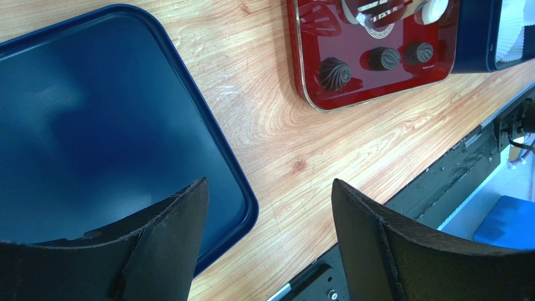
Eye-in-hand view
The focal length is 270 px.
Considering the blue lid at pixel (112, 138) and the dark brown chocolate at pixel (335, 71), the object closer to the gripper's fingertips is the blue lid.
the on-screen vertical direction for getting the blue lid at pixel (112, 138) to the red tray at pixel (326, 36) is up
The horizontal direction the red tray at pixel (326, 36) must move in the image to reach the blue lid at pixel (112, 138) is left.
